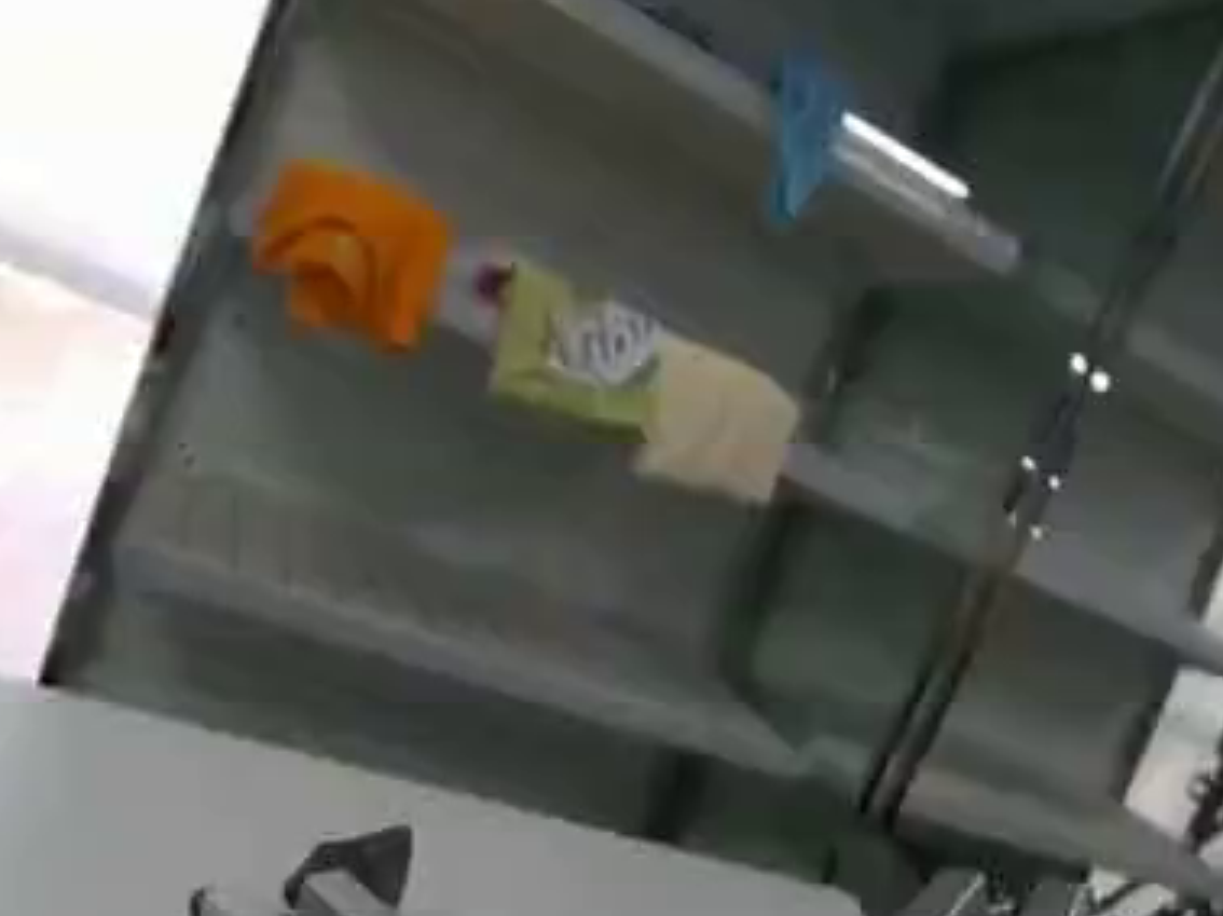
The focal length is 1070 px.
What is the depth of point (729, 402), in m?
1.252
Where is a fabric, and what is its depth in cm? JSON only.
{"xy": [351, 234], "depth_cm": 106.2}
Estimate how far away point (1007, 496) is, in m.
1.288
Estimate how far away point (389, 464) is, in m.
1.533
